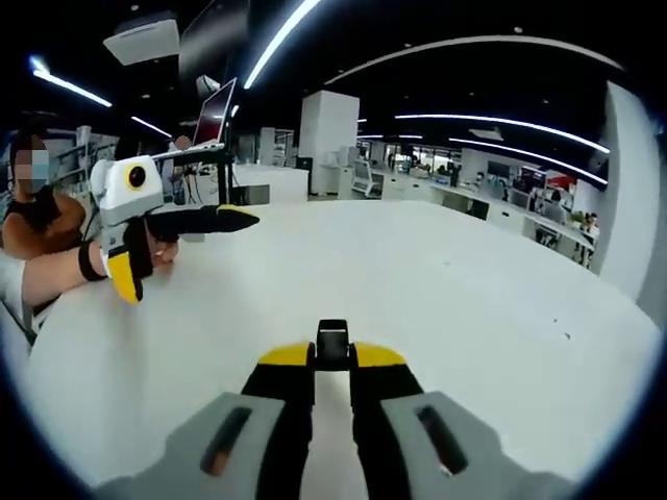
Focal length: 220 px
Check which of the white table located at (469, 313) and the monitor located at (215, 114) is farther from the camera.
monitor
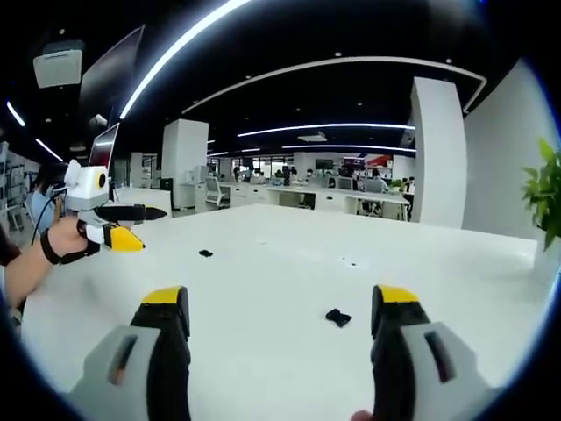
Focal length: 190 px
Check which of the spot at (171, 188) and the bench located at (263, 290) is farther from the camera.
spot at (171, 188)
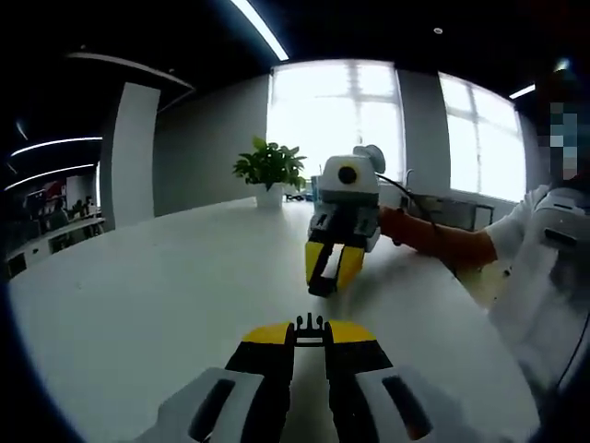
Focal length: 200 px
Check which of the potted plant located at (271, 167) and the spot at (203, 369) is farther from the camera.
potted plant located at (271, 167)
